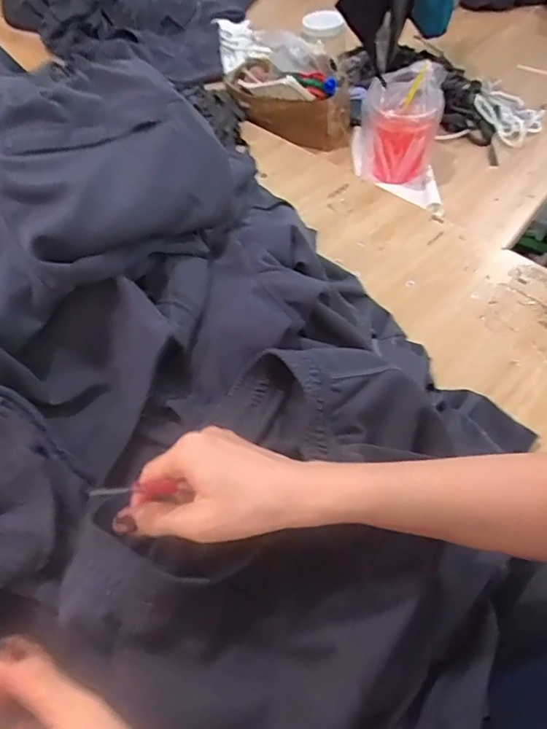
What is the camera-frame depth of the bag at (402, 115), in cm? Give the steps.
Edges: (416, 62), (407, 185)
Real size across the view ≈ 22.0 cm
Size in the image = √((416 − 407)² + (185 − 62)²) = 123 px
Focal length ≈ 510 px
Depth = focal length × real size / size in the image = 510 × 22.0 / 123 = 91.2 cm
